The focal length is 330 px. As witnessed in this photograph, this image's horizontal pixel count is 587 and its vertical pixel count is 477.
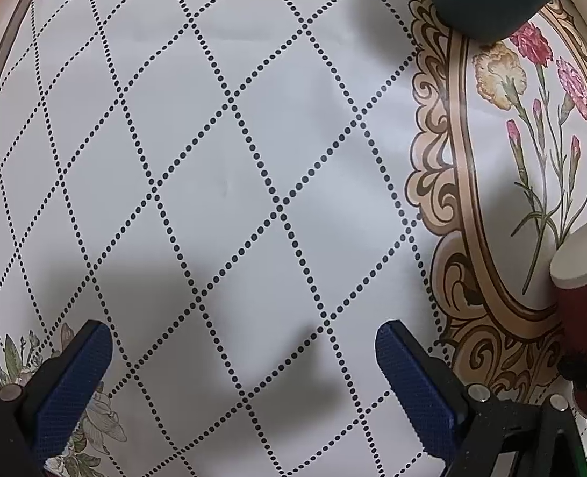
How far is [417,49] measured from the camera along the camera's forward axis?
0.20 metres

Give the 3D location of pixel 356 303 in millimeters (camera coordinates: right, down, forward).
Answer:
(39, 40, 199)

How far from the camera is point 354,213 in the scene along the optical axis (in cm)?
19.8

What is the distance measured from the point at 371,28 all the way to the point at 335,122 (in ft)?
0.27

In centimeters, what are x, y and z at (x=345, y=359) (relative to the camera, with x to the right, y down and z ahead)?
(3.5, 7.6, 20.0)

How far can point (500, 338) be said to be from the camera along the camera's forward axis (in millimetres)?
201

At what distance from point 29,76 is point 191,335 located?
0.26 m

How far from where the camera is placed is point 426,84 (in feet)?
0.65

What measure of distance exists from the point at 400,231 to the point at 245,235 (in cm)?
9.6

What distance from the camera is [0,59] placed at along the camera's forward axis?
0.19m

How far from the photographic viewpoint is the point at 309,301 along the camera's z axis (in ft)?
0.65

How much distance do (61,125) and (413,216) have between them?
25.5 cm

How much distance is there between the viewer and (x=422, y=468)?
203 mm

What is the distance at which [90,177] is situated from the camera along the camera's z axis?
0.19 metres

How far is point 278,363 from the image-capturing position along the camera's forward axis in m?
0.20

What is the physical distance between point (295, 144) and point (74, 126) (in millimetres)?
159

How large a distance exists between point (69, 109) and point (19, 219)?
9.7cm

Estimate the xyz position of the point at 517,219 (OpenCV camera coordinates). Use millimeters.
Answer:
(167, -12, 203)
